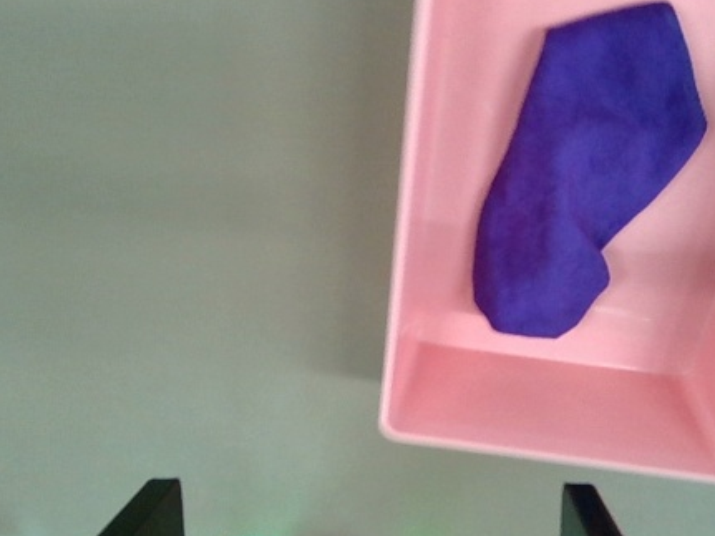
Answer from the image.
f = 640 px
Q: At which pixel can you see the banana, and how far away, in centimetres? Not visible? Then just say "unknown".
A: unknown
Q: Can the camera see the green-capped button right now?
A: No.
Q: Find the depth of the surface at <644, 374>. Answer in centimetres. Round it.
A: 49 cm.
